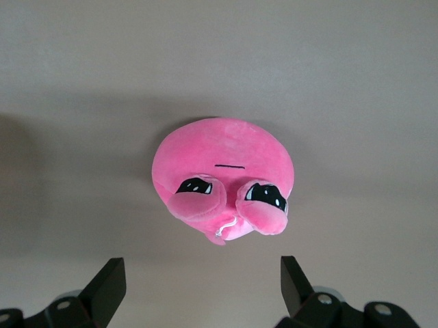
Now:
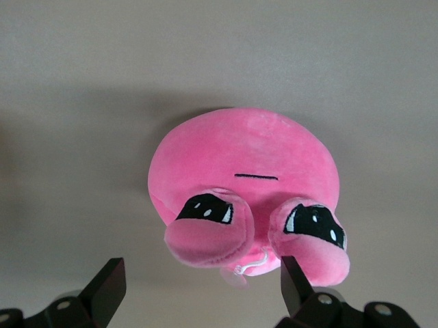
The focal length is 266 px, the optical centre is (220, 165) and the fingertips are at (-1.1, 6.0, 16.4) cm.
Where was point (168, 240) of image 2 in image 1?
[169, 206]
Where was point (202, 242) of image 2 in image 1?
[192, 204]
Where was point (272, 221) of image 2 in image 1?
[238, 194]
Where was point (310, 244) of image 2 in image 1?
[260, 206]
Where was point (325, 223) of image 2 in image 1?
[272, 195]
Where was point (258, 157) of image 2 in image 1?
[231, 153]
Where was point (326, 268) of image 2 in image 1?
[269, 221]
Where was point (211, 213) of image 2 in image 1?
[198, 188]
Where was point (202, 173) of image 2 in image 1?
[192, 164]
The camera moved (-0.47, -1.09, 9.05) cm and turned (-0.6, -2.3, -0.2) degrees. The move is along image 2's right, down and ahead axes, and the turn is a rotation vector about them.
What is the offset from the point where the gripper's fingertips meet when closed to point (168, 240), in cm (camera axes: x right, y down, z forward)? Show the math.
Same point in image 1: (169, 206)
Lens distortion: small
With the camera's turn undone = (169, 206) rotated by (0.6, 2.3, 0.2) degrees = (180, 203)
Shift in y = 203 - 240 = -37 px
Pixels from centre = 203 - 165 = 38 px
Depth = (focal length × move down - pixels from centre × move ahead) / shift = (266 × (-1.09) - 38 × 9.05) / (-37) = (-289.94 - 343.9) / (-37) = -633.84 / (-37) = 17.1 cm
Right of the camera = (x - centre x) × depth / focal length = (168 - 220) × 17.1 / 266 = -3.3 cm
Down from the camera = (y - centre y) × depth / focal length = (240 - 165) × 17.1 / 266 = 4.8 cm
Offset = (right, down, depth) - fingertips = (-3.3, 4.8, 17.1) - (-1.1, 6.0, 16.4) = (-2.2, -1.2, 0.7) cm
Would closing now pinch that exact spot? maybe
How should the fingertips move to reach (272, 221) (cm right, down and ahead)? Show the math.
Same point in image 1: (238, 194)
Lens distortion: small
With the camera's turn undone = (238, 194) rotated by (0.6, 2.3, 0.2) degrees = (249, 191)
Shift in y = 191 - 221 = -30 px
Pixels from centre = 191 - 165 = 26 px
Depth = (focal length × move down - pixels from centre × move ahead) / shift = (266 × (-1.09) - 26 × 9.05) / (-30) = (-289.94 - 235.3) / (-30) = -525.24 / (-30) = 17.5 cm
Right of the camera = (x - centre x) × depth / focal length = (272 - 220) × 17.5 / 266 = 3.4 cm
Down from the camera = (y - centre y) × depth / focal length = (221 - 165) × 17.5 / 266 = 3.7 cm
Offset = (right, down, depth) - fingertips = (3.4, 3.7, 17.5) - (-1.1, 6.0, 16.4) = (4.5, -2.3, 1.1) cm
Would closing now pinch that exact spot? no
